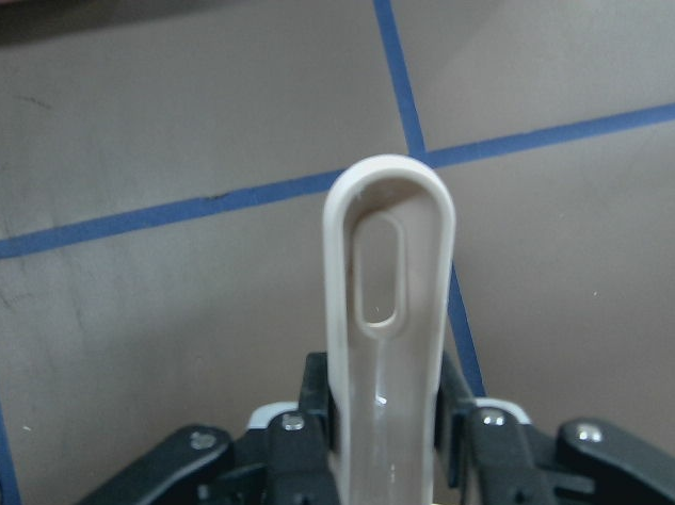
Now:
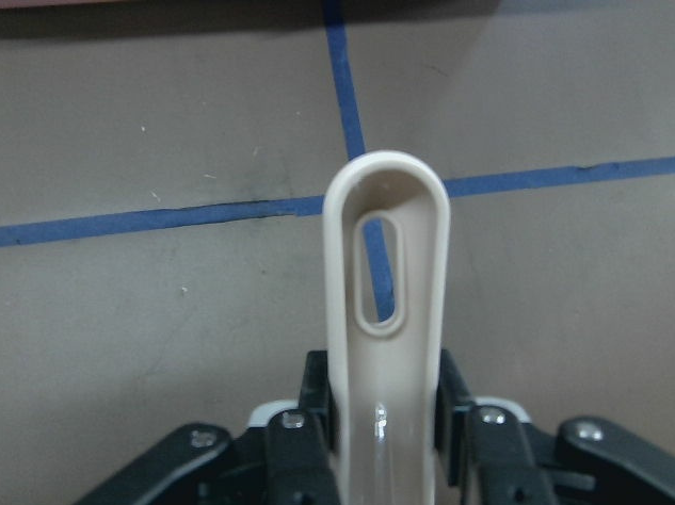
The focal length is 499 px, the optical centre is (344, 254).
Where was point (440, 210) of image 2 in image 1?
moved
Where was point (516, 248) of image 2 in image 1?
[131, 296]
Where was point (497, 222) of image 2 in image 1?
[109, 269]
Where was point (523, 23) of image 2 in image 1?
[142, 37]
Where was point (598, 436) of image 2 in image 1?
on the gripper
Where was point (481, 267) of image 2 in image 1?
[90, 321]
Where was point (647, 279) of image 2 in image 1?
[282, 313]
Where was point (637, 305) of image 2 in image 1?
[269, 342]
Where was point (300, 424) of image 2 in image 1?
on the gripper
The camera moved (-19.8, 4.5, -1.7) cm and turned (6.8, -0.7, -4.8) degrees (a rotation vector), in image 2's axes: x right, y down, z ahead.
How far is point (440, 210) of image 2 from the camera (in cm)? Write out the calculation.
In image 1: it moved, so can't triangulate
Estimated depth ≈ 13.6 cm
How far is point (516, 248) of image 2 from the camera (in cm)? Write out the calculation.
In image 1: (131, 296)
Lens distortion: small
With the camera's turn undone = (131, 296) rotated by (-6.8, 0.7, 4.8) degrees = (130, 338)
Disparity in x = 130 - 516 = -386 px
Pixels from centre = 130 - 344 = -214 px
Depth = (focal length × move right - pixels from centre × move ahead) / disparity = (499 × (-19.8) - (-214) × (-1.7)) / (-386) = (-9880.2 - 363.8) / (-386) = -10244 / (-386) = 26.5 cm
